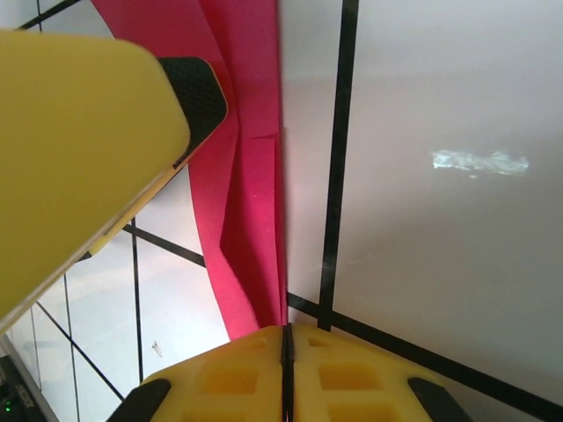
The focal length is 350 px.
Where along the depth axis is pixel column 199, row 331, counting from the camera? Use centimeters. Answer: about 12.7 centimeters
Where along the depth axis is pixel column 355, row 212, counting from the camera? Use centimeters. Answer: about 7.8 centimeters
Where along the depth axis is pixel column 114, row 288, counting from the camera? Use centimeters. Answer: about 17.4 centimeters
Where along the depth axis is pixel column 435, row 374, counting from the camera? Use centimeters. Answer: about 6.9 centimeters
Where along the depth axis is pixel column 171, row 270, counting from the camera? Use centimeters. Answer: about 13.4 centimeters
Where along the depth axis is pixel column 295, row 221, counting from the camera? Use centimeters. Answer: about 9.0 centimeters
